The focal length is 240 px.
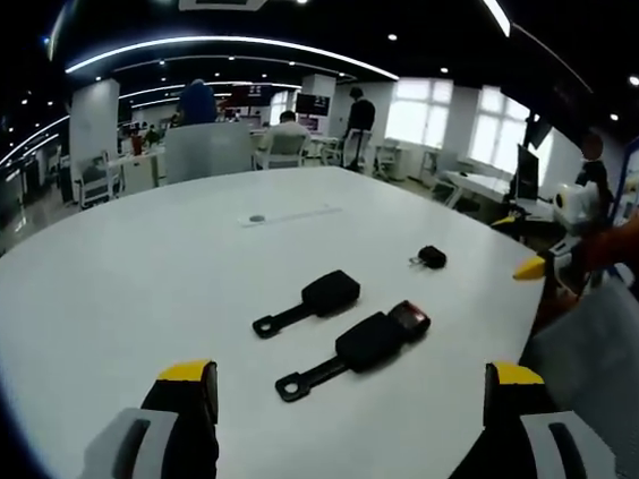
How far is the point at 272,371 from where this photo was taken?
0.231m

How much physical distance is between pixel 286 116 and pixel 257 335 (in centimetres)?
292.0

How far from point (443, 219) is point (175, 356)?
0.779 meters

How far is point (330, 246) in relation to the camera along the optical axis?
19.24 inches

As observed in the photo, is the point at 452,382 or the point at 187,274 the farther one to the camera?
the point at 187,274

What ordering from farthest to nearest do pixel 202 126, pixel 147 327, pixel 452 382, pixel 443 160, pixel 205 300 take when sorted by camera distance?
pixel 443 160 > pixel 202 126 > pixel 205 300 > pixel 147 327 > pixel 452 382

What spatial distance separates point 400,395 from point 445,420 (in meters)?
0.060

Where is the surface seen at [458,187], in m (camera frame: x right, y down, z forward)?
(1.306, -0.513, 1.976)

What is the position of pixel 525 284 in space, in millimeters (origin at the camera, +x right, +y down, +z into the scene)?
(458, 99, 386)

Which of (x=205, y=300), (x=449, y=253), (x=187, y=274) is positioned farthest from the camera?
(x=449, y=253)

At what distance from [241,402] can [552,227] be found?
0.481 meters

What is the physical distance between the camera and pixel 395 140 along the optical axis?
4.659 m

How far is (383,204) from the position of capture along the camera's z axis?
76.8cm

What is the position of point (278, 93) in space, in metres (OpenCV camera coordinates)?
(-1.263, -4.088, 5.794)

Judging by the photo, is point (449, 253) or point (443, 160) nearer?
point (449, 253)

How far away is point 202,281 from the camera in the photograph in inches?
14.15

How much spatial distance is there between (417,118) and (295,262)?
16.319ft

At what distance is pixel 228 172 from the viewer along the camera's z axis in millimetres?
1114

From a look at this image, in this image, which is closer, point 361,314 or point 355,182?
point 361,314

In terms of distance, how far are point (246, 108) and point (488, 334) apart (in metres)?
3.933

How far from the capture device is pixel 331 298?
0.312 metres

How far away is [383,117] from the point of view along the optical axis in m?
4.935

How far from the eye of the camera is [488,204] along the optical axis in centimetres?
207.5
